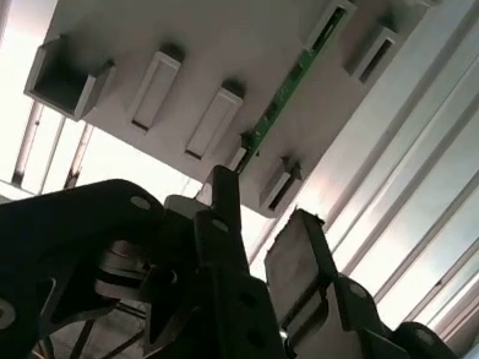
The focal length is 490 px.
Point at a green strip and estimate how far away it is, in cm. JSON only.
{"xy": [252, 139], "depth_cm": 34.1}
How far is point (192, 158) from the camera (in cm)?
35.1
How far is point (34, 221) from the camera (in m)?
0.092
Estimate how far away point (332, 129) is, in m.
0.347
